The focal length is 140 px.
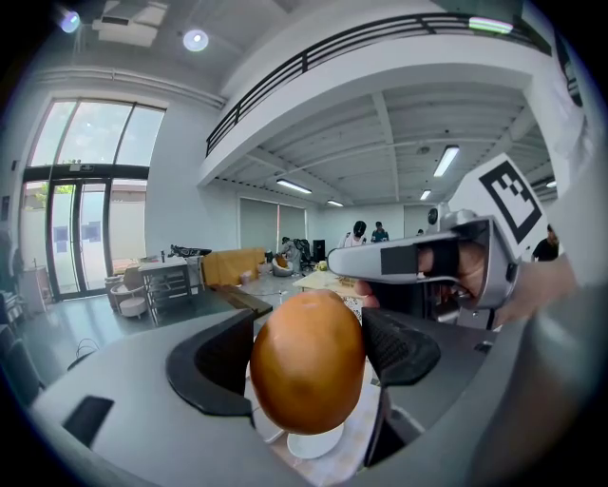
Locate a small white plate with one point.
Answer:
(314,444)

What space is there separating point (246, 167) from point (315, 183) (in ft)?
5.49

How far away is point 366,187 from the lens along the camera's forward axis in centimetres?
385.7

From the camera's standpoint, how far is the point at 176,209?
7.674 ft

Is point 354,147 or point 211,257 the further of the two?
point 211,257

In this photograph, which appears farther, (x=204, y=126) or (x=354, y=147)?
(x=204, y=126)

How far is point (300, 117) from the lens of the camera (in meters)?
1.08

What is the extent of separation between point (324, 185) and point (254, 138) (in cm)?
252.8

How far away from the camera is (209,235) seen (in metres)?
3.00

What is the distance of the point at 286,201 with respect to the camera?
497.1 centimetres

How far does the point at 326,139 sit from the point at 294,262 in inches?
134.67

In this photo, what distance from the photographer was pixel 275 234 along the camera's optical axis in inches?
187.59

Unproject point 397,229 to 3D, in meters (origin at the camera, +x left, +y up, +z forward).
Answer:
(-3.464, 0.480, 4.983)

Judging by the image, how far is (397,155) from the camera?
198.9 centimetres

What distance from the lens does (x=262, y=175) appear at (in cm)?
299.8

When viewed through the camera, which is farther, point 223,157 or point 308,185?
point 308,185

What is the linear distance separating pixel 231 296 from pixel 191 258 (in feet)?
3.69

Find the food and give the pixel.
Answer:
(307, 361)

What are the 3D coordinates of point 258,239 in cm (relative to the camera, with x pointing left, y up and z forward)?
(147.5, 9.1, 424.2)
